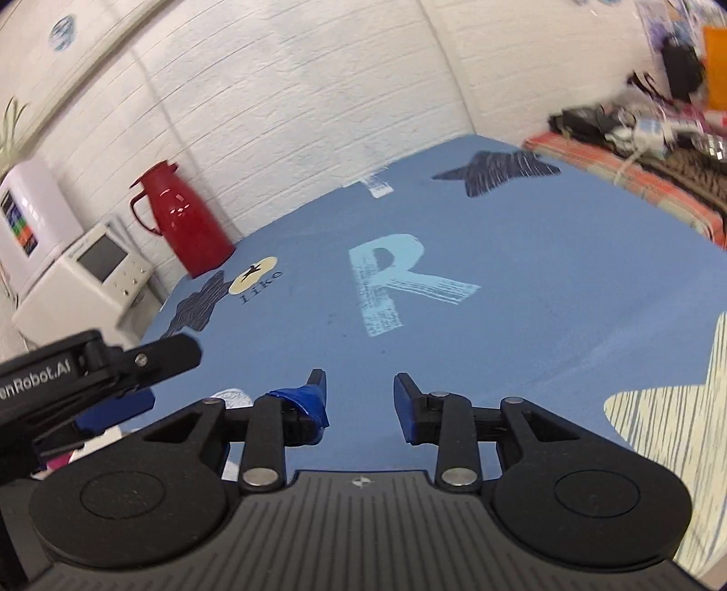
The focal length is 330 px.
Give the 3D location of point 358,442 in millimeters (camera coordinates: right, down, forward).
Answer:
(-3, 111, 241)

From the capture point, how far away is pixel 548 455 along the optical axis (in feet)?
0.186

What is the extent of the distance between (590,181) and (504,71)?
1.779 feet

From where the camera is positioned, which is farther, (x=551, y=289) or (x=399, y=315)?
(x=399, y=315)

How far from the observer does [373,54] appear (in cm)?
66.1

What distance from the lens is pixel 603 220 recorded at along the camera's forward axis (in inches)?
11.89

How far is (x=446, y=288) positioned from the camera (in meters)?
0.338

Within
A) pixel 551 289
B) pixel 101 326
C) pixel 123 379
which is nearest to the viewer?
pixel 123 379

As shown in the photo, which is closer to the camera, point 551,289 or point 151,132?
point 551,289

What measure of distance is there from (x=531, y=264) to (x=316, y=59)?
68.6cm

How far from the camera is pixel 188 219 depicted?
0.715 meters

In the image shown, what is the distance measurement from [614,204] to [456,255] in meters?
0.213

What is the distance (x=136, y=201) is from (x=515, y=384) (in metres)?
0.855

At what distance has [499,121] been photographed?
76.9 cm

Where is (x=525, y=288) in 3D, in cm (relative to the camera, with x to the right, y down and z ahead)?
(14.9, -0.6, 28.7)

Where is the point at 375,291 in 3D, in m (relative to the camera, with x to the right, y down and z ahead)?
(0.015, -0.004, 0.389)

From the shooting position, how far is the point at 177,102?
65.1cm

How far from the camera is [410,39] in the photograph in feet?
2.112

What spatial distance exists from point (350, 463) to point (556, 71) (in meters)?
1.048

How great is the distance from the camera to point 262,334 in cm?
42.5

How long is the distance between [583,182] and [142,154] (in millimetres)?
964

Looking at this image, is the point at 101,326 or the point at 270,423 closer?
the point at 270,423

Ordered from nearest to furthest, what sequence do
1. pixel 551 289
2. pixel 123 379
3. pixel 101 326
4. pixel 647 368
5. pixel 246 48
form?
pixel 123 379
pixel 647 368
pixel 551 289
pixel 246 48
pixel 101 326
